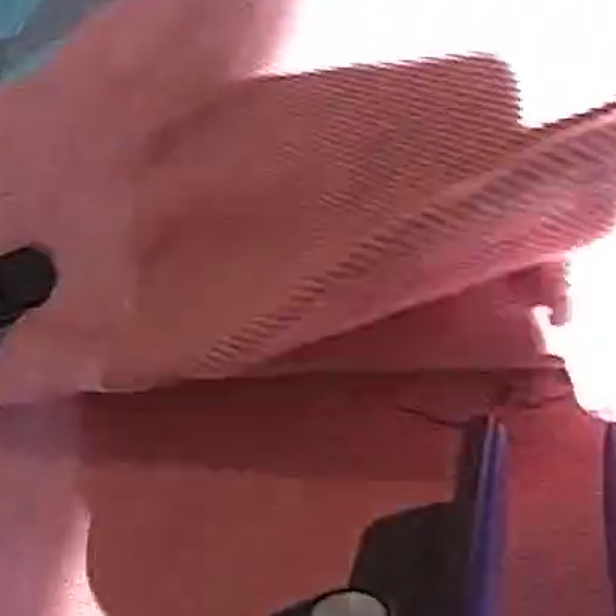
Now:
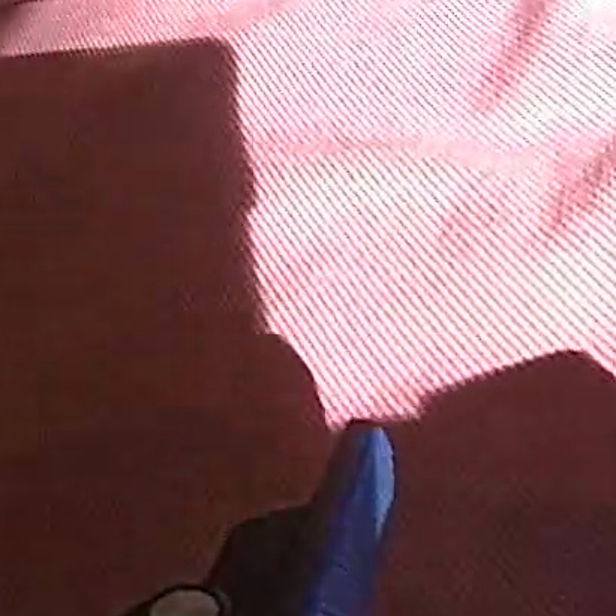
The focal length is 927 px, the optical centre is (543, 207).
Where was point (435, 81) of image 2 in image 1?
out of view
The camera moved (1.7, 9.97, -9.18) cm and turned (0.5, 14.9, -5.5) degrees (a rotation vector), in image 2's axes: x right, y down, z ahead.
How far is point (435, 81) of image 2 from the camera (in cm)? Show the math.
In image 1: out of view, so can't triangulate
Depth ≈ 20.5 cm
